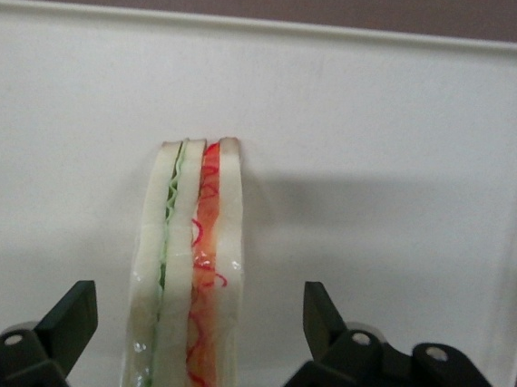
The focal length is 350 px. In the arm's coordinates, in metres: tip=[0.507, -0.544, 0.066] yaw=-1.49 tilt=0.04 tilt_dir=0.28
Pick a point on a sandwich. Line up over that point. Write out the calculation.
Sandwich: pixel (192, 260)
Spot straight below the gripper: (203, 286)
Error right in the picture ≈ -0.002 m
Error up in the picture ≈ 0.020 m
Picture right, in the arm's axes = (cos(yaw), sin(yaw)) = (cos(-1.49), sin(-1.49)) = (0.081, -0.997)
Picture up, in the arm's axes = (-sin(yaw), cos(yaw)) = (0.997, 0.081)
Move = error right × picture right + error up × picture up = -0.002 × (0.081, -0.997) + 0.020 × (0.997, 0.081) = (0.020, 0.004) m
Target = tip + move = (0.507, -0.544) + (0.020, 0.004) = (0.527, -0.540) m
Length of the move = √(0.020² + 0.004²) = 0.02040 m
Lined up before the move (within 0.02 m)? 0.02040 ≥ 0.02, so no
